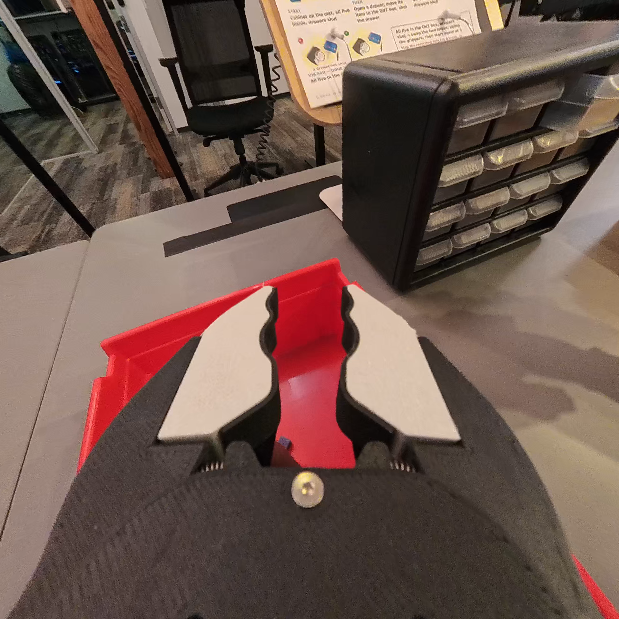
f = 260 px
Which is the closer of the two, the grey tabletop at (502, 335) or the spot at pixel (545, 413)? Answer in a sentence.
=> Between the grey tabletop at (502, 335) and the spot at pixel (545, 413), the one that comes first in depth is the spot at pixel (545, 413).
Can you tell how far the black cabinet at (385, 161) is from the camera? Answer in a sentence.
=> By my estimate, the black cabinet at (385, 161) is 266 mm from the camera.
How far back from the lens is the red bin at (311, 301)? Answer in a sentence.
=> The distance from the camera to the red bin at (311, 301) is 263 mm.
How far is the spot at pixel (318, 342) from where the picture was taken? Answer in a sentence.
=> Measured from the camera, the spot at pixel (318, 342) is 307 mm away.
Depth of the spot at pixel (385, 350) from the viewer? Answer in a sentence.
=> The estimated depth of the spot at pixel (385, 350) from the camera is 86 mm.
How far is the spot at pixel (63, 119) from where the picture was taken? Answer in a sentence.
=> Seen from the camera, the spot at pixel (63, 119) lies at a depth of 4164 mm.
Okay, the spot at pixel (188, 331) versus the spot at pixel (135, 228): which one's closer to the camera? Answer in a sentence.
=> The nearer to the camera, of the spot at pixel (188, 331) and the spot at pixel (135, 228), is the spot at pixel (188, 331).
